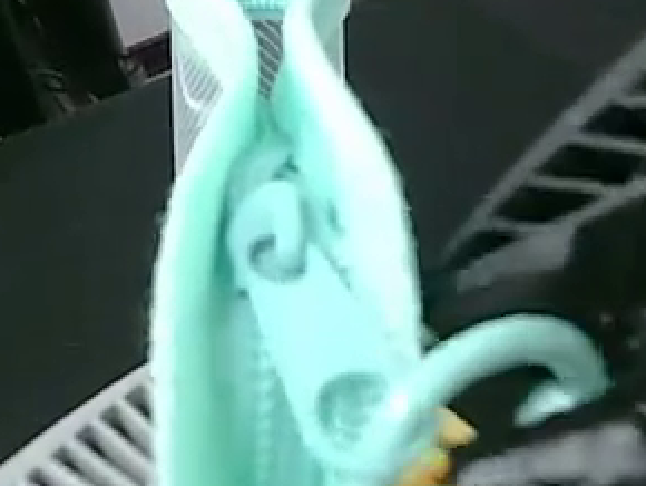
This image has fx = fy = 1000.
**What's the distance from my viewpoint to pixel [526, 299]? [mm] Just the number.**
94

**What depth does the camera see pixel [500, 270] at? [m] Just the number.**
0.096

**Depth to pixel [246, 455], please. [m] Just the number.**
0.096

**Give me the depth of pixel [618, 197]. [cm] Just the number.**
8.8

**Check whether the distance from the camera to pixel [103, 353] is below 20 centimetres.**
no

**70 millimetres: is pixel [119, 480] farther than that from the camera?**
yes

